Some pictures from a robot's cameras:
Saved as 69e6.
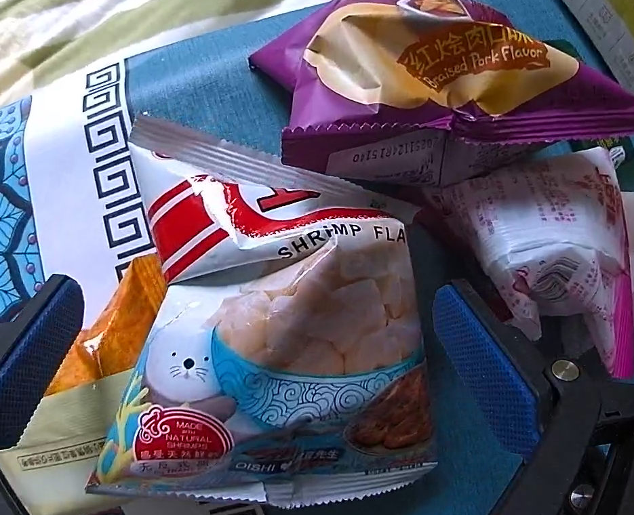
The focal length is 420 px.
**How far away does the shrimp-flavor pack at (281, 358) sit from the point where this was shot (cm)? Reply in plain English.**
10.4 cm or so.

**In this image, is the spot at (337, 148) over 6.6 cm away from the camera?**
yes

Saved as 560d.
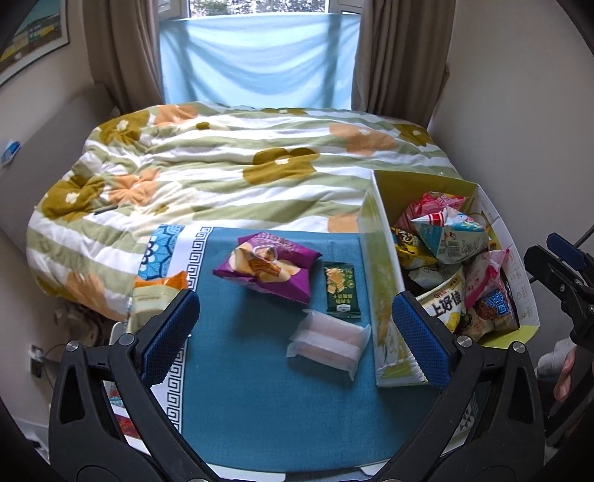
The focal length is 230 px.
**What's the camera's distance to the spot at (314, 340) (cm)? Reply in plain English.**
That's 28.6 cm.

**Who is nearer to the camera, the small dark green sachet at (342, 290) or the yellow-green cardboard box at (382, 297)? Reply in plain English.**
The yellow-green cardboard box sits closer.

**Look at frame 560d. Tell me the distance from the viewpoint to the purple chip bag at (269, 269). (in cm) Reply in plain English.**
About 30.6 cm from the camera.

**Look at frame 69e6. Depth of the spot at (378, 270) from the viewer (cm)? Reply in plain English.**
Roughly 11.3 cm.

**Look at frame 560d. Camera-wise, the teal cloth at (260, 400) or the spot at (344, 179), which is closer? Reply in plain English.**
It looks like the teal cloth at (260, 400) is nearer.

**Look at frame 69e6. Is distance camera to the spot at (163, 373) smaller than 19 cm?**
yes

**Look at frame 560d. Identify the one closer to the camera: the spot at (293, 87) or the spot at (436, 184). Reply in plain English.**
The spot at (436, 184) is the nearer one.

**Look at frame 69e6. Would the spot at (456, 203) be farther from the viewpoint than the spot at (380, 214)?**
yes

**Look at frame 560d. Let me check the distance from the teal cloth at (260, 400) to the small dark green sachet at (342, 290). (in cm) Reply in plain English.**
About 22.1 cm.

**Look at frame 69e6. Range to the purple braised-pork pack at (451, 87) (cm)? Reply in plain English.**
Its depth is about 12.3 cm.

